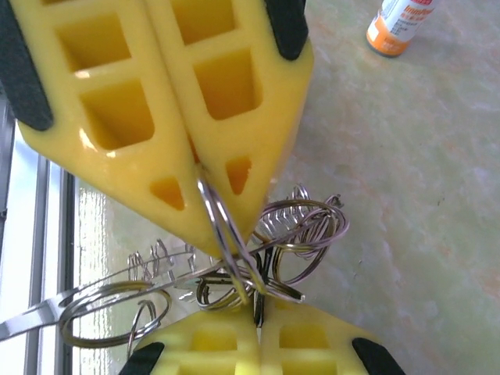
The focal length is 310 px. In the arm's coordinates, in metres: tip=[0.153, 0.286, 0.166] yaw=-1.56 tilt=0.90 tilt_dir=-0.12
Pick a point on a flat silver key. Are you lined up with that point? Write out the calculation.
Flat silver key: pixel (19, 324)
Spot straight below the gripper: (226, 324)
Gap right in the picture ≈ -0.145 m
Gap up in the picture ≈ 0.002 m
Picture right, in the arm's axes = (cos(yaw), sin(yaw)) = (cos(-1.56), sin(-1.56)) = (0.011, -1.000)
Picture up, in the arm's axes = (-sin(yaw), cos(yaw)) = (1.000, 0.011)
Move = gap right · picture right + gap up · picture up = -0.145 · (0.011, -1.000) + 0.002 · (1.000, 0.011) = (0.000, 0.145) m
New position = tip + move = (0.153, 0.286) + (0.000, 0.145) = (0.153, 0.431) m
Length of the move = √(0.000² + 0.145²) = 0.145 m
Lined up (within 0.02 m)? 0.145 ≥ 0.02, so no
